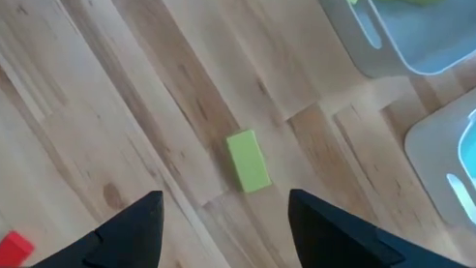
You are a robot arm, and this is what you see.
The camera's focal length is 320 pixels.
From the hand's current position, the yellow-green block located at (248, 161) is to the right.
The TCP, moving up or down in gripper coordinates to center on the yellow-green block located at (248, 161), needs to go 0.068 m down.
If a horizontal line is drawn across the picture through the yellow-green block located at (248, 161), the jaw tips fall below it.
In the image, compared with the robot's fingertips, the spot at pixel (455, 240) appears lower.
